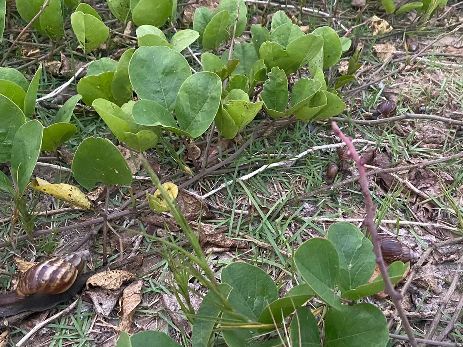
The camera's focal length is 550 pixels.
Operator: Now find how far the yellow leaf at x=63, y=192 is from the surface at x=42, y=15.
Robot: 29.3 cm
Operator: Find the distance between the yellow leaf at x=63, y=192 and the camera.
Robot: I'd estimate 64.0 cm.
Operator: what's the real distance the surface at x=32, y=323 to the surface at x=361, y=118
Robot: Just about 53.9 cm.
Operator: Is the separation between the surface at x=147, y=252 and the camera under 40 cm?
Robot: No.
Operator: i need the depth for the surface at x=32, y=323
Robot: I'd say 60.1 cm.
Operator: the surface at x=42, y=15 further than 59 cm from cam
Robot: Yes.
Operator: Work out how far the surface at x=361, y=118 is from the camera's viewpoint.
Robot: Its depth is about 86.6 cm.
